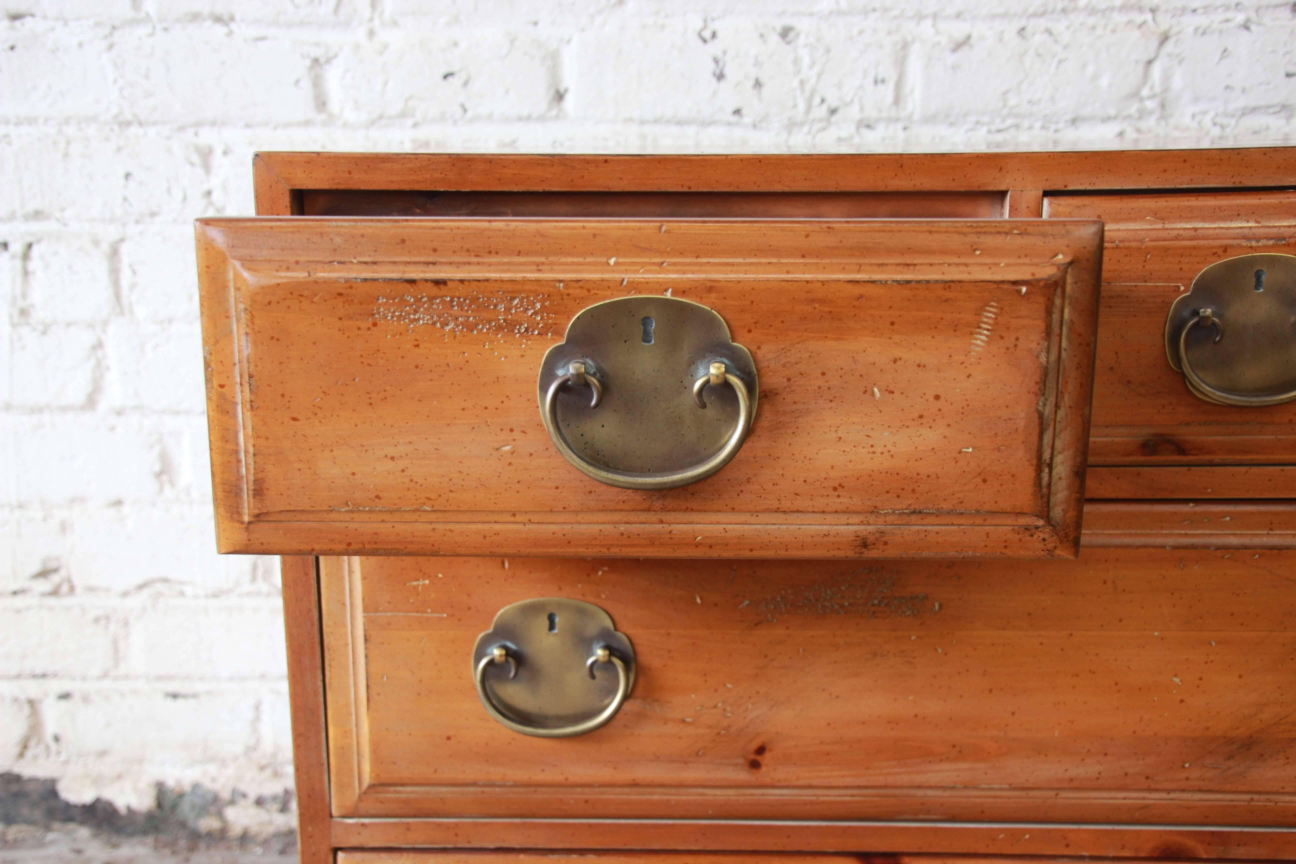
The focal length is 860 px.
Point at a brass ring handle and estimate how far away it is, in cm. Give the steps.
Location: (651, 476)
Opposite edges: (552, 429), (747, 431)
Size in pixels = √((747 − 552)² + (431 − 429)²) = 195 px
Actual size ≈ 9.2 cm
Depth = focal length × actual size ÷ size in pixels = 860 × 9.2 ÷ 195 = 40.6 cm
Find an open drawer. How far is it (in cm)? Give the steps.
Location: (690, 321)
Opposite edges: (210, 380), (1085, 386)
Size in pixels = √((1085 − 210)² + (386 − 380)²) = 875 px
Actual size ≈ 42.2 cm
Depth = focal length × actual size ÷ size in pixels = 860 × 42.2 ÷ 875 = 41.5 cm
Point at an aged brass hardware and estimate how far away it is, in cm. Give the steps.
Location: (647, 391)
Opposite edges: (538, 391), (756, 394)
Size in pixels = √((756 − 538)² + (394 − 391)²) = 218 px
Actual size ≈ 10.5 cm
Depth = focal length × actual size ÷ size in pixels = 860 × 10.5 ÷ 218 = 41.4 cm
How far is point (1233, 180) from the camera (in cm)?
47.5
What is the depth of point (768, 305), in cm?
40.9
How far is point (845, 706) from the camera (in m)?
0.520
